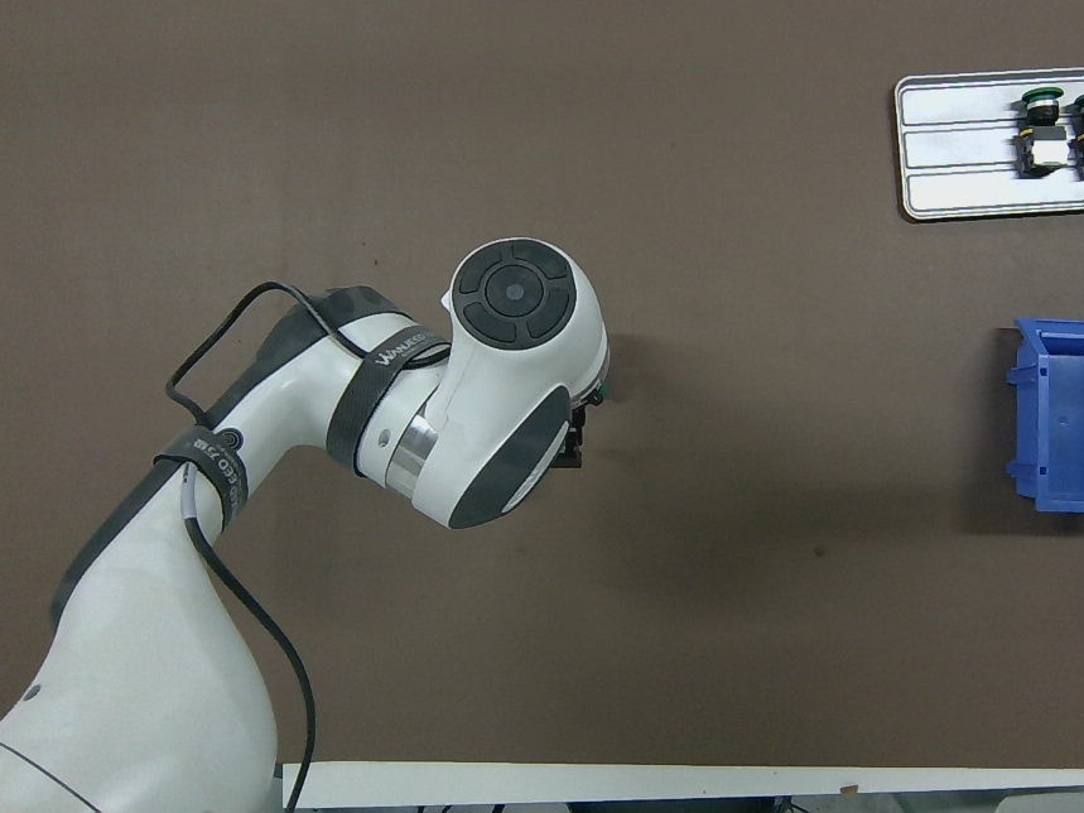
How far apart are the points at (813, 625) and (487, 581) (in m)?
0.318
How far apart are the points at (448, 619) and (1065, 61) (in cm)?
83.1
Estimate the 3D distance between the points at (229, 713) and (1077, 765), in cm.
76.5
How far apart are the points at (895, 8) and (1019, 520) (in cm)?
52.9
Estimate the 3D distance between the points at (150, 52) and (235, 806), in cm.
79.6
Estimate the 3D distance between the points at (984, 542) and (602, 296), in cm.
44.4
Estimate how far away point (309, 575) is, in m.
0.831
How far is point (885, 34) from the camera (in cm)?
88.3
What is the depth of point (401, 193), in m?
0.873
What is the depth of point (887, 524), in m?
0.841
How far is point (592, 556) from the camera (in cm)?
83.8
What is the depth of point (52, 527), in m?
0.837
